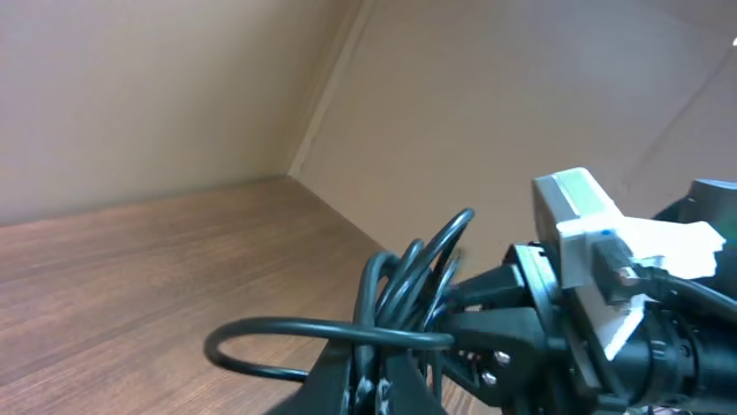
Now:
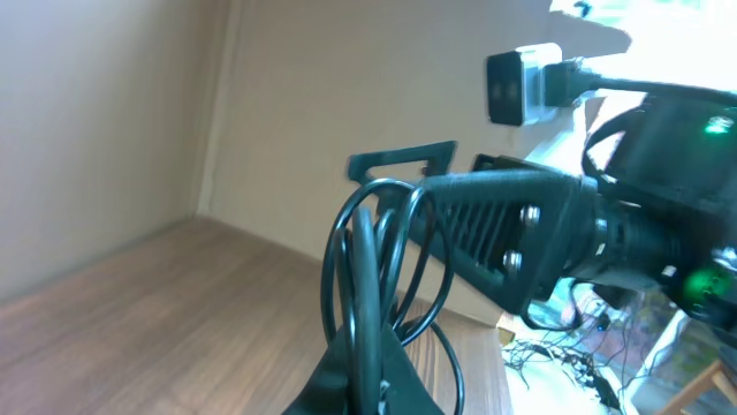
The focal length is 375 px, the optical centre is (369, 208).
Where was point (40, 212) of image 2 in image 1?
[164, 136]
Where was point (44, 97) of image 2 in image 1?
[193, 36]
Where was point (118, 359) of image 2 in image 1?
[188, 281]
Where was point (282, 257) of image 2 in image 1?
[353, 238]
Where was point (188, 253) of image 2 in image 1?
[270, 207]
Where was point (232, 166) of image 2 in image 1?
[330, 139]
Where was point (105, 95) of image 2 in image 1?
[241, 45]
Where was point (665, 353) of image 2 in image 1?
out of view
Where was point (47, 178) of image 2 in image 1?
[177, 107]
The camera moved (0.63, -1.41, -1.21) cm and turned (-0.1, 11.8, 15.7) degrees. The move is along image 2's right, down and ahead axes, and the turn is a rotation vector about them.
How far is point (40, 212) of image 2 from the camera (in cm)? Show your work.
In image 1: (164, 136)
Lens distortion: small
Without the rotation = (164, 136) rotated by (0.1, -11.8, -15.7) degrees = (35, 203)
Shift in y = 203 - 212 = -9 px, too small to triangulate
Depth ≈ 56.0 cm
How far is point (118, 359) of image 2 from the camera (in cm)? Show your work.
In image 1: (188, 281)
Lens distortion: small
Without the rotation = (188, 281) rotated by (0.1, -11.8, -15.7) degrees = (114, 353)
Shift in y = 353 - 359 = -6 px, too small to triangulate
Depth ≈ 51.2 cm
